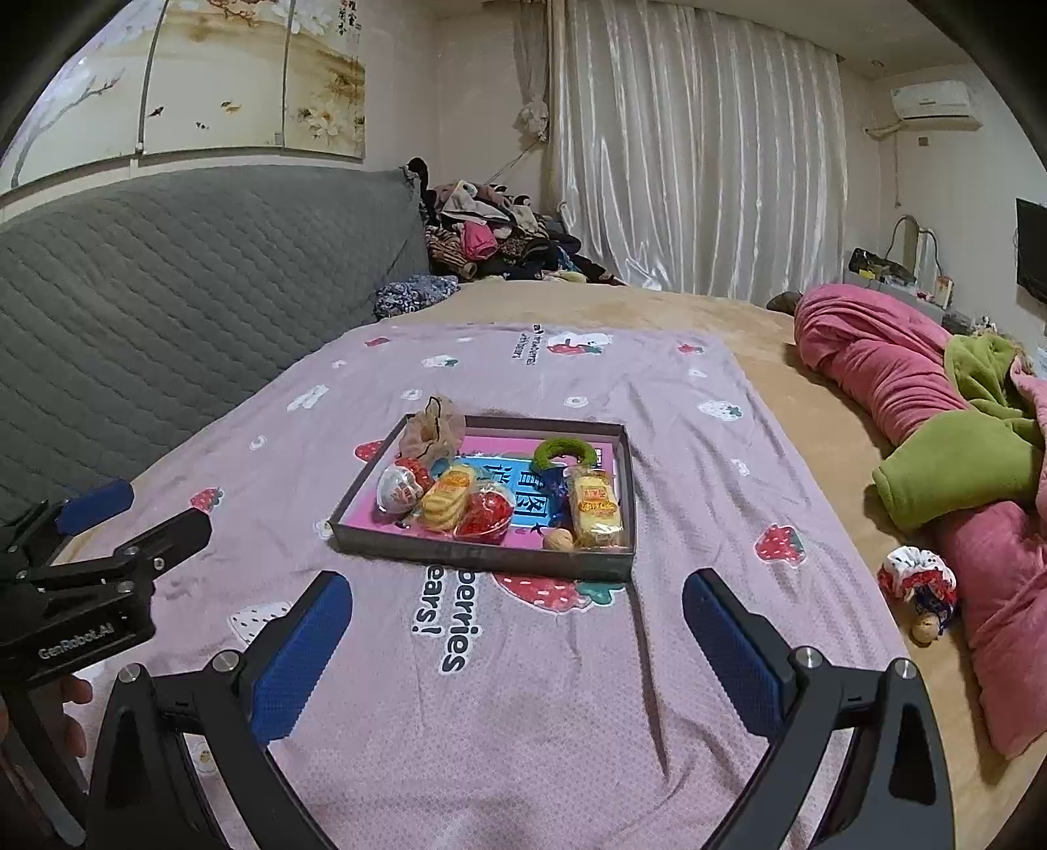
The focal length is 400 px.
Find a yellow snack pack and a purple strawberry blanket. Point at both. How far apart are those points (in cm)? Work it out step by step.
Yellow snack pack: at (594, 506), depth ≈ 36.0 cm
Purple strawberry blanket: at (580, 724), depth ≈ 22.6 cm
Offset across the image ≈ 13.9 cm
Depth offset = 36.0 − 22.6 = 13.4 cm
Total distance = √(offset across the image² + depth offset²) = √(13.9² + 13.4²) = 19.3 cm
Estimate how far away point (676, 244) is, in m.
2.16
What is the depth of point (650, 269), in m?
2.24
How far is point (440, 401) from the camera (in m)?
0.52
